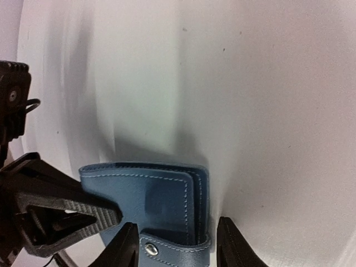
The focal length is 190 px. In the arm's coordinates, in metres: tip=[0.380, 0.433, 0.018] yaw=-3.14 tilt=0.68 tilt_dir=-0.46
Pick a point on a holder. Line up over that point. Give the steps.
Holder: at (150, 197)
Spot straight below the gripper: (175, 229)
Gap right in the picture ≈ -0.014 m
Gap up in the picture ≈ 0.017 m
Picture right, in the arm's axes = (cos(yaw), sin(yaw)) = (cos(-3.14), sin(-3.14)) = (-1.000, -0.002)
Picture up, in the arm's axes = (-sin(yaw), cos(yaw)) = (0.002, -1.000)
Move = gap right · picture right + gap up · picture up = -0.014 · (-1.000, -0.002) + 0.017 · (0.002, -1.000) = (0.014, -0.017) m
Target = tip + move = (0.380, 0.433) + (0.014, -0.017) = (0.394, 0.416) m
Length of the move = √(0.014² + (-0.017)²) = 0.022 m
Already lined up (within 0.02 m)? 0.022 ≥ 0.02, so no
